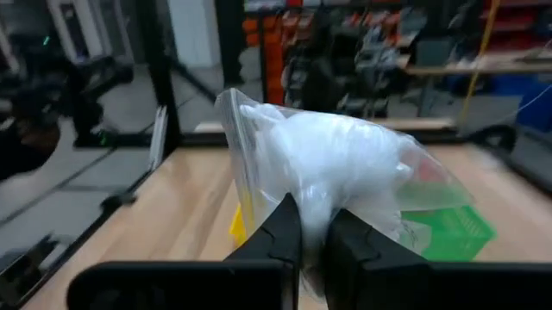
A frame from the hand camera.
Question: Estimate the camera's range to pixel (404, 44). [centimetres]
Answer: 201.6

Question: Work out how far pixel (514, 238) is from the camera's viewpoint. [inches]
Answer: 14.5

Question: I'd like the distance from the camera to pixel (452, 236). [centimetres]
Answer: 31.0

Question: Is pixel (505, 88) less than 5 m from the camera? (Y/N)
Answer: Y.

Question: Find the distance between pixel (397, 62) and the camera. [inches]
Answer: 78.8

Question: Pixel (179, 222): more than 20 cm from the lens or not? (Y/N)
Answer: Y.

